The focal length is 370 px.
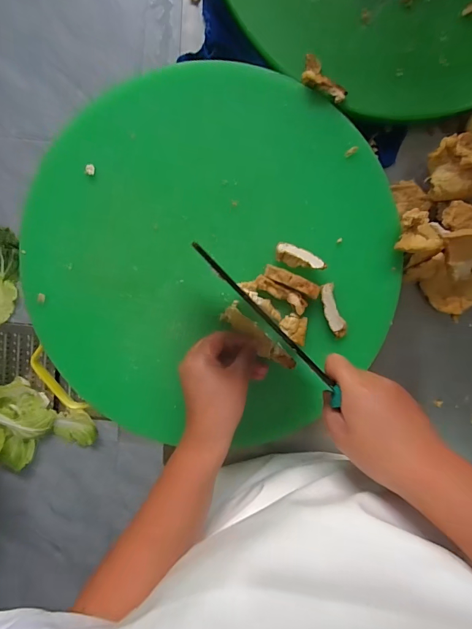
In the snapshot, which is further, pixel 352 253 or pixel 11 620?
pixel 352 253

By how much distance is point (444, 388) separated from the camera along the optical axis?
0.448 meters

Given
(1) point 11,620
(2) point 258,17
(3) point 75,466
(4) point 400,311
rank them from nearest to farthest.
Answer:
1. (1) point 11,620
2. (2) point 258,17
3. (4) point 400,311
4. (3) point 75,466

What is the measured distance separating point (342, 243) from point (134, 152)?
0.238m

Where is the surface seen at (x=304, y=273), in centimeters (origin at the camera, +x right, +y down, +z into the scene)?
(7.4, -4.4, 40.3)

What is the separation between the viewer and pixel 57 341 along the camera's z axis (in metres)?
0.421

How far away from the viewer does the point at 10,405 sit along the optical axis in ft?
4.254

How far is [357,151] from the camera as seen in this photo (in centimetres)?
37.7

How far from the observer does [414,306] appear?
451 millimetres

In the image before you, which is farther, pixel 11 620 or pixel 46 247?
pixel 46 247

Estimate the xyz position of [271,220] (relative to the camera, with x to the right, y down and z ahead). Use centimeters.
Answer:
(3.8, -10.1, 39.8)

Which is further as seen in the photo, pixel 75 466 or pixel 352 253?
pixel 75 466

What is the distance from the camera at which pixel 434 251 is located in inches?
15.11

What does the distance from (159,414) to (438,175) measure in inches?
15.75

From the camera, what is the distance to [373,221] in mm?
385

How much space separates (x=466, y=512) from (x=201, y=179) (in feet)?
1.211

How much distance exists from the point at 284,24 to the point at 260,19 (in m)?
0.024

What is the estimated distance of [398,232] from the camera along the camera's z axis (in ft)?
1.266

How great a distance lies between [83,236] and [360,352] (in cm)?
33.1

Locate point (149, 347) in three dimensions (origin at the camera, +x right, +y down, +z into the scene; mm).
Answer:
(-99, 38, 425)

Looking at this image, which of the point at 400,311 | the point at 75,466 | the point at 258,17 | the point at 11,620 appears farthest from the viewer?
the point at 75,466

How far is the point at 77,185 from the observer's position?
0.396 m

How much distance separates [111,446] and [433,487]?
1303 millimetres
